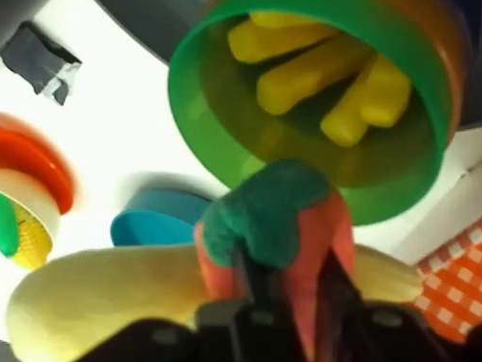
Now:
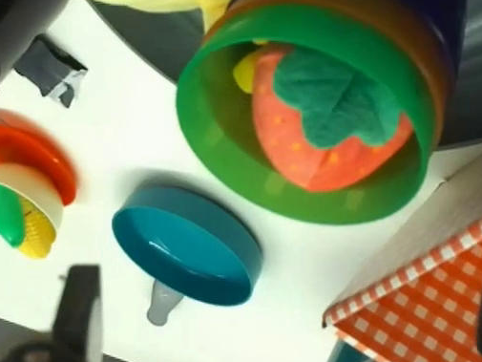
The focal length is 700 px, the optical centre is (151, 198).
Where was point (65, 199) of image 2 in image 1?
[62, 207]
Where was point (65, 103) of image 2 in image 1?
[59, 100]
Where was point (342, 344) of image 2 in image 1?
hidden
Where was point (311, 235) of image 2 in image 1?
hidden
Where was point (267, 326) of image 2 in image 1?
hidden
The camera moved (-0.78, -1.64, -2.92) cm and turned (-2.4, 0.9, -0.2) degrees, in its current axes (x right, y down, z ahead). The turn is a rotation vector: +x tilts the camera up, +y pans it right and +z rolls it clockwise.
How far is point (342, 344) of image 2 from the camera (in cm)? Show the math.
In image 1: hidden, so can't triangulate
Estimated depth ≈ 41.9 cm
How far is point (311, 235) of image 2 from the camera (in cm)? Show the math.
In image 1: hidden, so can't triangulate
Estimated depth ≈ 44.6 cm
